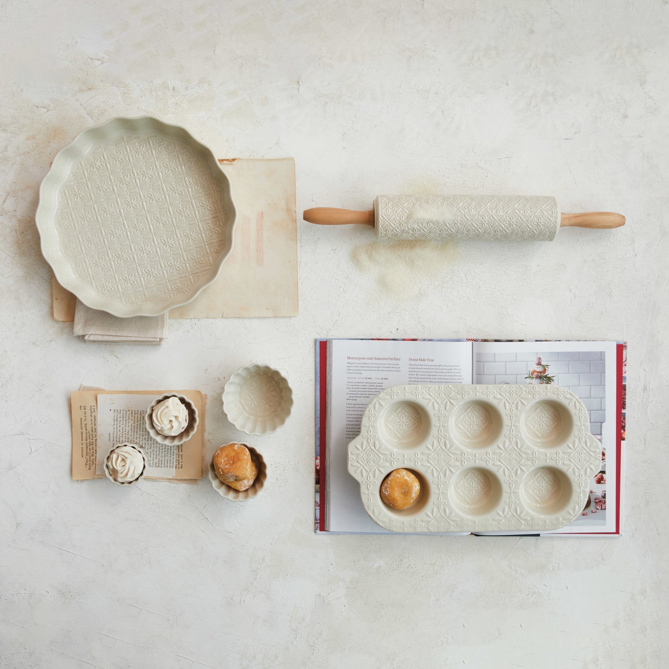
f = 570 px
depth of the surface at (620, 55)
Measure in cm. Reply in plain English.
77.1 cm.
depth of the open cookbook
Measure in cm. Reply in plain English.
76.7 cm.
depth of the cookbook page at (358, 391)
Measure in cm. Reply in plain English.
76.5 cm.
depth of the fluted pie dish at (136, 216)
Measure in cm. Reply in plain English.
74.2 cm.
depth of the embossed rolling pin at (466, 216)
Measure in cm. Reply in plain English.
72.6 cm.
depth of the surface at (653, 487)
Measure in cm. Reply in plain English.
77.9 cm.
